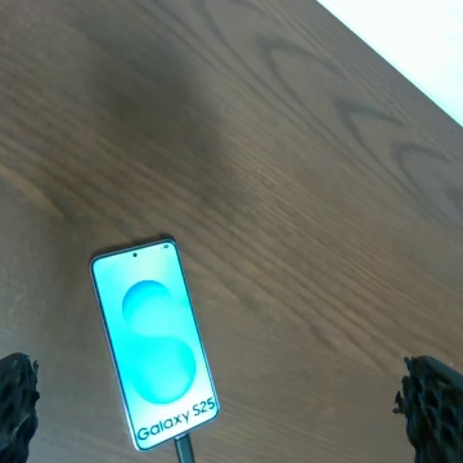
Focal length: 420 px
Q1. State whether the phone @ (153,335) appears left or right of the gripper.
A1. left

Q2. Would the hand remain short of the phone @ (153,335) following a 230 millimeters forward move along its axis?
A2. No.

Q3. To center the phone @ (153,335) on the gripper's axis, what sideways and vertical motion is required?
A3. 49 millimeters to the left; 136 millimeters down.

